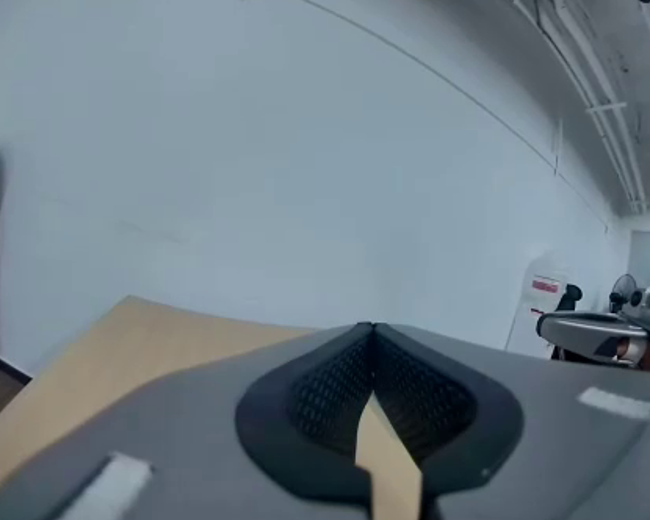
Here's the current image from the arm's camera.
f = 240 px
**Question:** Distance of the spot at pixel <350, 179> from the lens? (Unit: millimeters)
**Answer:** 912 millimeters

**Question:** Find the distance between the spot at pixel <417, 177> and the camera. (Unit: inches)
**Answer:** 39.3 inches

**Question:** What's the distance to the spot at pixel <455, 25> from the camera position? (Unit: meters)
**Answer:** 0.860 meters

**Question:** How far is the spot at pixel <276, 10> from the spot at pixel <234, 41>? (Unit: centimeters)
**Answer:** 24.3 centimeters

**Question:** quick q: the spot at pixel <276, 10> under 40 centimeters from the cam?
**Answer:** no

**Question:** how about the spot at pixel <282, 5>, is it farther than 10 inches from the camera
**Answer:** yes

